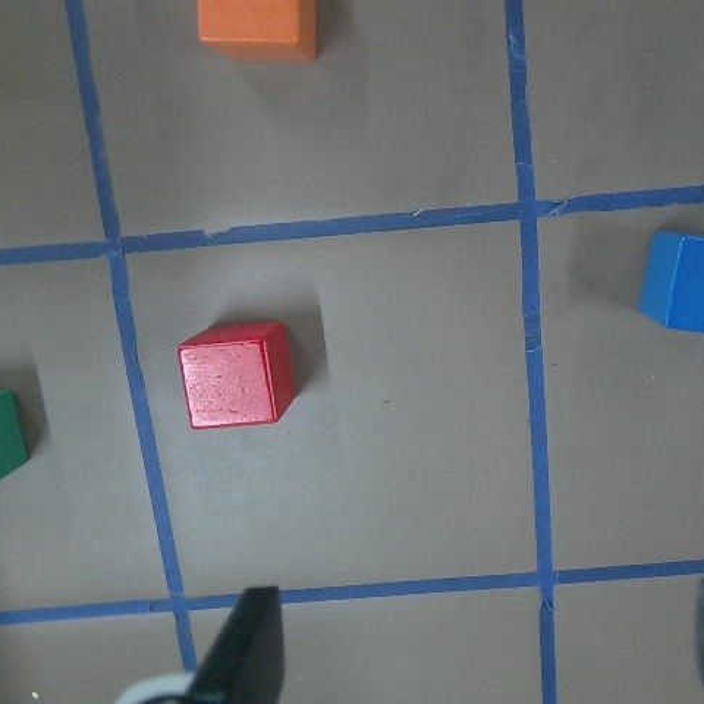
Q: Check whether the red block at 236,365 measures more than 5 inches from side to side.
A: No.
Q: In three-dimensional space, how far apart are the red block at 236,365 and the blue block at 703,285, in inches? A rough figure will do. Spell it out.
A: Ten inches.
